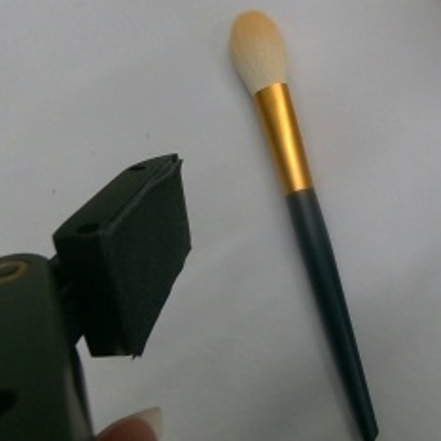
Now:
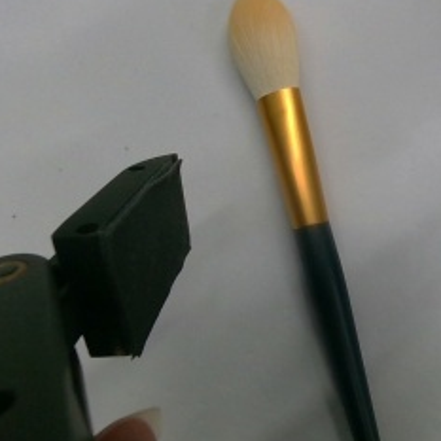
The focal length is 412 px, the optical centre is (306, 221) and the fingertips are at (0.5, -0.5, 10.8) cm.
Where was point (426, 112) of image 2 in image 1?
[397, 108]
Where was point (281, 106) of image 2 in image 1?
[273, 98]
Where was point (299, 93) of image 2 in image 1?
[288, 89]
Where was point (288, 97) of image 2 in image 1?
[279, 91]
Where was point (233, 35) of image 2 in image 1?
[234, 45]
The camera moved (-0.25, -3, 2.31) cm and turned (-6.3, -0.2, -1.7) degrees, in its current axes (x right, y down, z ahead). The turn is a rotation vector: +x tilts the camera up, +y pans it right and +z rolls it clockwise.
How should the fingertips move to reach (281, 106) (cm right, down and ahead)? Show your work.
In image 1: (273, 98)
Lens distortion: small
Corrected for the turn = (273, 98) rotated by (6.3, 0.2, 1.7) degrees = (278, 46)
Shift in y = 46 - 106 = -60 px
Pixels from centre = 46 - 221 = -175 px
Depth = (focal length * move down - pixels from centre * move ahead) / shift = (412 * (-3) - (-175) * 2.31) / (-60) = (-1236 - (-404.25)) / (-60) = -831.75 / (-60) = 13.9 cm
Right of the camera = (x - centre x) * depth / focal length = (281 - 306) * 13.9 / 412 = -0.8 cm
Down from the camera = (y - centre y) * depth / focal length = (106 - 221) * 13.9 / 412 = -3.9 cm
Offset = (right, down, depth) - fingertips = (-0.8, -3.9, 13.9) - (0.5, -0.5, 10.8) = (-1.3, -3.4, 3.1) cm
Would closing now pinch that exact spot? no
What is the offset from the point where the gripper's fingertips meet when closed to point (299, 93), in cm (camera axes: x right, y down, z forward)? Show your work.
In image 1: (288, 89)
Lens distortion: small
Corrected for the turn = (288, 89) rotated by (6.3, 0.2, 1.7) degrees = (293, 37)
Shift in y = 37 - 93 = -56 px
Pixels from centre = 37 - 221 = -184 px
Depth = (focal length * move down - pixels from centre * move ahead) / shift = (412 * (-3) - (-184) * 2.31) / (-56) = (-1236 - (-425.04)) / (-56) = -810.96 / (-56) = 14.5 cm
Right of the camera = (x - centre x) * depth / focal length = (299 - 306) * 14.5 / 412 = -0.2 cm
Down from the camera = (y - centre y) * depth / focal length = (93 - 221) * 14.5 / 412 = -4.5 cm
Offset = (right, down, depth) - fingertips = (-0.2, -4.5, 14.5) - (0.5, -0.5, 10.8) = (-0.7, -4.0, 3.7) cm
Would closing now pinch that exact spot? no
